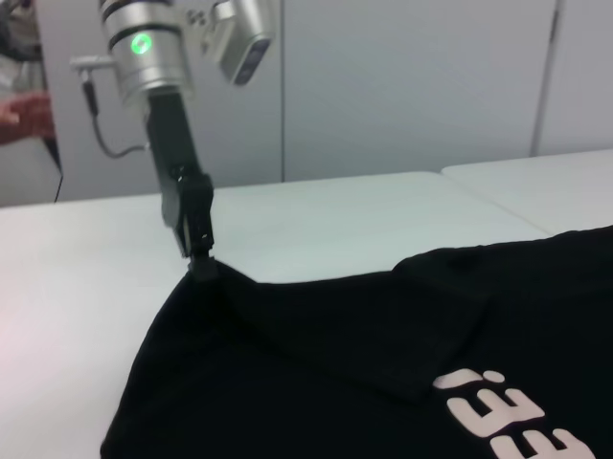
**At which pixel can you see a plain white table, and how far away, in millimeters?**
(383, 215), 689 millimetres

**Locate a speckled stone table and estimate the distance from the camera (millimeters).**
Not in this picture.

